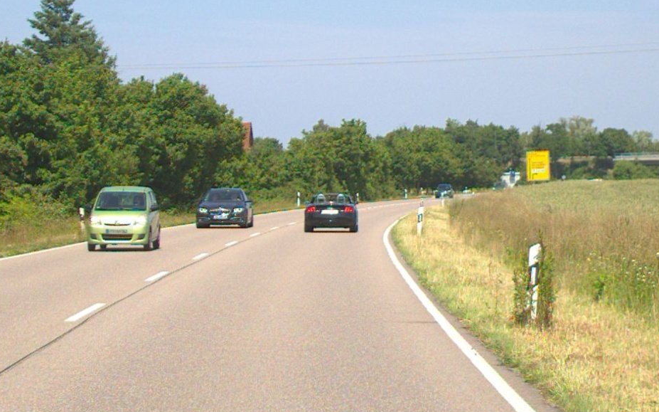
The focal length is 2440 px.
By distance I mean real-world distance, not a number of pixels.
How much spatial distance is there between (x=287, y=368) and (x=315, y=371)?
472 millimetres

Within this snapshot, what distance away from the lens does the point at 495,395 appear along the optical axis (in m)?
17.7

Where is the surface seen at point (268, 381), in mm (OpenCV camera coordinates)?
(-477, 1358, 18959)

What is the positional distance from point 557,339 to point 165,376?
523cm

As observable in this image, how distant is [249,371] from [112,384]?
4.69 feet

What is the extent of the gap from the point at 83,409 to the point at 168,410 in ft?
1.91

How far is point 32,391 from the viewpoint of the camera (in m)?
17.9

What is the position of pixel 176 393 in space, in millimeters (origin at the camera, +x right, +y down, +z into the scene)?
(-1125, 1370, 17942)

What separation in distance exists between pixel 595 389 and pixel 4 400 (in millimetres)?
4148

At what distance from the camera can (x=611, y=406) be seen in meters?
15.9

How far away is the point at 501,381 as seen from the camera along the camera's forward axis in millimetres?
19104

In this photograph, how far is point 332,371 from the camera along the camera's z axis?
19.9 m

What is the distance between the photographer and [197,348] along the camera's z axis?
22.6m

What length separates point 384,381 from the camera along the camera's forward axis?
1910cm

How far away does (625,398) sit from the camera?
16.6 m

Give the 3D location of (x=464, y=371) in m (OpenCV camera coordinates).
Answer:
(1.11, 1.34, 19.91)

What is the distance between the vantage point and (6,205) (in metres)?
73.4
